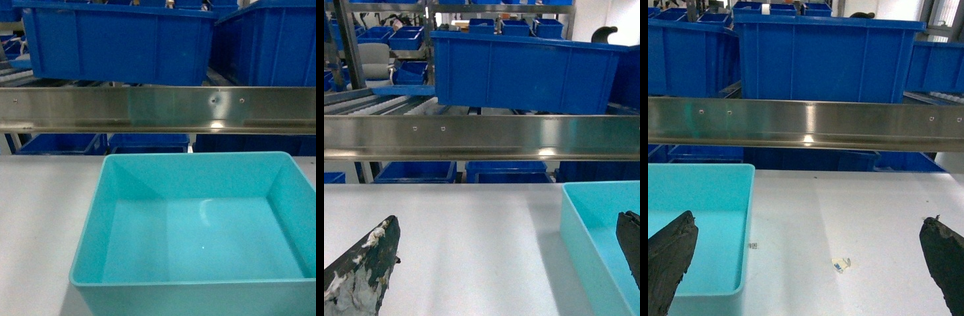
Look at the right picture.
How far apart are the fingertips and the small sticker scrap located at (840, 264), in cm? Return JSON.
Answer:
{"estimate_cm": 34.5}
